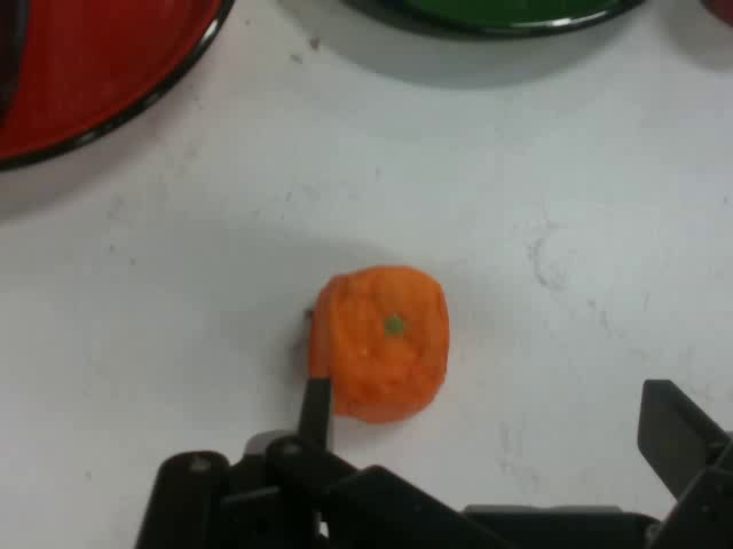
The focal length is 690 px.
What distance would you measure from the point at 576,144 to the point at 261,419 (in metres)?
0.190

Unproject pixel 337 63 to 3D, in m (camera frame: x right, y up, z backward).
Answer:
(-0.014, 0.100, -0.330)

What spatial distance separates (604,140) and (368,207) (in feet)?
0.383

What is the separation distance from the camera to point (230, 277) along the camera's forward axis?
0.986ft

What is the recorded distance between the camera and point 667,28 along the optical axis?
0.345 meters

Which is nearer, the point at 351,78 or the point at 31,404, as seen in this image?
the point at 31,404

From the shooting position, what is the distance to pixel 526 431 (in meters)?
0.292

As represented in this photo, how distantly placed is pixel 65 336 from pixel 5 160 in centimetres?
7.4

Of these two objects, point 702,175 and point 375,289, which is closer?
point 375,289

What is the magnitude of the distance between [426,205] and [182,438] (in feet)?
0.476

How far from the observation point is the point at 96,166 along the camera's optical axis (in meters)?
0.310

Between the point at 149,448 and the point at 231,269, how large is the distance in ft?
0.265

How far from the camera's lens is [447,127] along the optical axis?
32.4cm

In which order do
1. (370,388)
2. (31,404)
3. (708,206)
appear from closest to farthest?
(370,388) → (31,404) → (708,206)

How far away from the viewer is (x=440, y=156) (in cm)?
32.1

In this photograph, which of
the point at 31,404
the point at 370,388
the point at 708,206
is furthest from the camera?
the point at 708,206

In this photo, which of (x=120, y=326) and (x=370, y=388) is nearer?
(x=370, y=388)

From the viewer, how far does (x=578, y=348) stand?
0.302 m

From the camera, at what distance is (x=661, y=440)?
0.159m

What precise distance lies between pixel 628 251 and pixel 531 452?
0.101m

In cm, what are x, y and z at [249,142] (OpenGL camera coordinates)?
(-5.4, 6.0, -31.7)

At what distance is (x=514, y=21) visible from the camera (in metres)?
0.310

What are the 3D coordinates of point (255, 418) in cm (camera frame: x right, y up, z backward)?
(-4.6, -6.0, -28.6)
